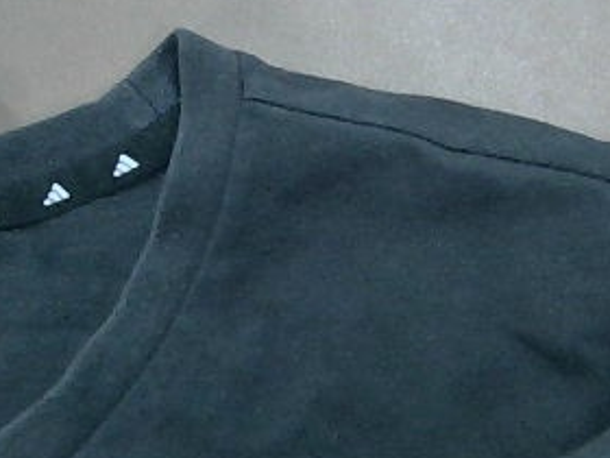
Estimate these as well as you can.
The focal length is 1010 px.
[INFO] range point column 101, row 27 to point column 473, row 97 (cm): 10.0
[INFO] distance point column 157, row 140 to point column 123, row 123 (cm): 1.0
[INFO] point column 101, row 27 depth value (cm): 26.9
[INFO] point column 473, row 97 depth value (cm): 26.1
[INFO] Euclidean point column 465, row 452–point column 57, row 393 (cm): 9.7
